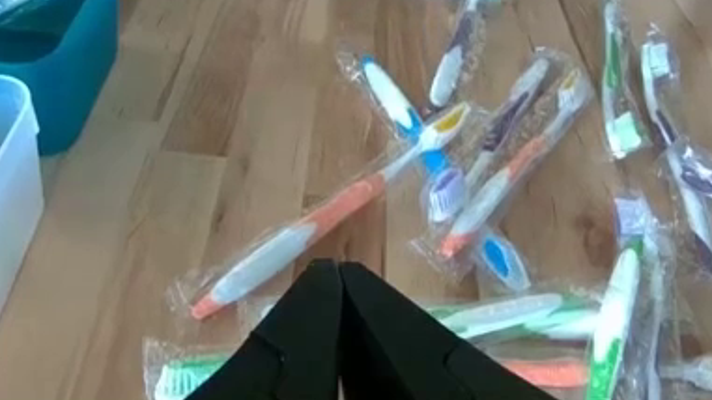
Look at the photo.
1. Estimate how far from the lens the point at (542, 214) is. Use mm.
Relative to the camera, the point at (542, 214) sits at a depth of 336 mm.
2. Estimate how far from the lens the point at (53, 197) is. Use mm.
Relative to the camera, the point at (53, 197) sits at a depth of 296 mm.
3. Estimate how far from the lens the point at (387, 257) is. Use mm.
Relative to the camera, the point at (387, 257) sits at a depth of 302 mm.
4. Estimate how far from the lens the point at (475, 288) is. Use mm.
Relative to the camera, the point at (475, 288) sits at a depth of 295 mm.
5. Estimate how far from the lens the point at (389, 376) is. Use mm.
Relative to the camera, the point at (389, 376) sits at a depth of 71 mm.
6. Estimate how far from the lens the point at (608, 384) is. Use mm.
Relative to the camera, the point at (608, 384) sits at a depth of 259 mm.
